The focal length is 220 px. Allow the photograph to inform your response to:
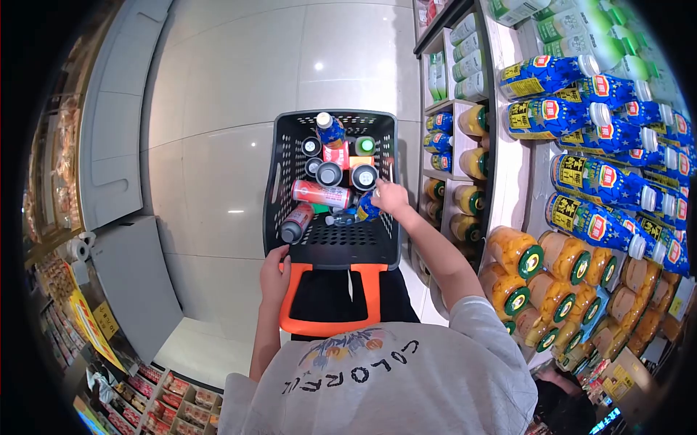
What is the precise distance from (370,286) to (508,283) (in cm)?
34.6

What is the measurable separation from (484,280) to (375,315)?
12.51 inches

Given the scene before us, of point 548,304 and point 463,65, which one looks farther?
point 463,65

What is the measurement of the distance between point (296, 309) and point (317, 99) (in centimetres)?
101.2

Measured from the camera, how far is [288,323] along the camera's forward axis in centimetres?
40.9

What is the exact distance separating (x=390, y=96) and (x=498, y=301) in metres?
1.077

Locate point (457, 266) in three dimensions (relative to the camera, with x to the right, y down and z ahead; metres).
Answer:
(0.163, 0.073, 0.366)

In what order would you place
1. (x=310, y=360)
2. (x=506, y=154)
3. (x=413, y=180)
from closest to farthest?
(x=310, y=360) → (x=506, y=154) → (x=413, y=180)

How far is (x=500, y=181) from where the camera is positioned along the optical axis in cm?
48.2

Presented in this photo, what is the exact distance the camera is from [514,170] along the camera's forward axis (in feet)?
1.556

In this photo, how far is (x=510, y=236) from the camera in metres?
0.458

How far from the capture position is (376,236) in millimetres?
764

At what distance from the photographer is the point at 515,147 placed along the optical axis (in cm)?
45.7

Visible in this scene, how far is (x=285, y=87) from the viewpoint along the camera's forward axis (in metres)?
1.005

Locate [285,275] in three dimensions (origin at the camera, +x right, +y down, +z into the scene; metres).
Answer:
(-0.164, 0.105, 0.434)

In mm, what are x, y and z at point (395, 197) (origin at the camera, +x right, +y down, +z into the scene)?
(75, -67, 532)

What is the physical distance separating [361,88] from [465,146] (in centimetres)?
66.1

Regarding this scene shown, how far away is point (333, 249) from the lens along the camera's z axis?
26.72 inches

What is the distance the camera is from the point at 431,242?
0.419 metres

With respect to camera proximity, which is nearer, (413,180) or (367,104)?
(367,104)

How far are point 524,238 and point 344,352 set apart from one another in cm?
43.7

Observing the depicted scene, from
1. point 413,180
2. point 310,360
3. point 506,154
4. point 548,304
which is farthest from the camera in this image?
point 413,180
